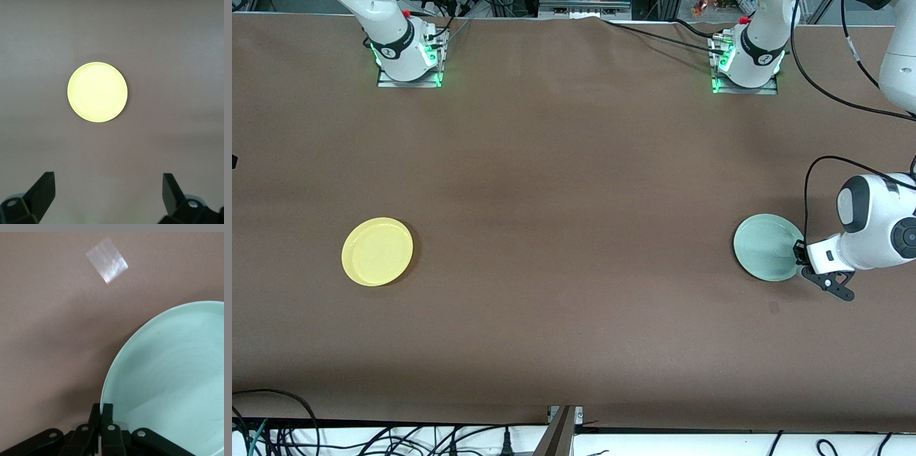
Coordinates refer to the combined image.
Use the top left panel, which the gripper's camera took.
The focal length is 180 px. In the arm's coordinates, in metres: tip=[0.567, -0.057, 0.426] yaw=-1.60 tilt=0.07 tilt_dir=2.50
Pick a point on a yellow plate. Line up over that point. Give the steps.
Yellow plate: pixel (97, 92)
Where the gripper would land: (123, 107)
Offset right in the picture ≈ -0.080 m
Offset up in the picture ≈ 0.048 m
Picture right, in the arm's axes = (cos(yaw), sin(yaw)) = (cos(-1.60), sin(-1.60)) = (-0.029, -1.000)
Picture up, in the arm's axes = (-sin(yaw), cos(yaw)) = (1.000, -0.029)
Move = offset right × picture right + offset up × picture up = -0.080 × (-0.029, -1.000) + 0.048 × (1.000, -0.029) = (0.050, 0.079) m
Target = tip + move = (0.567, -0.057) + (0.050, 0.079) = (0.617, 0.022) m
Distance to move = √(0.050² + 0.079²) = 0.093 m
Lined up already (within 0.02 m)? 0.093 ≥ 0.02, so no
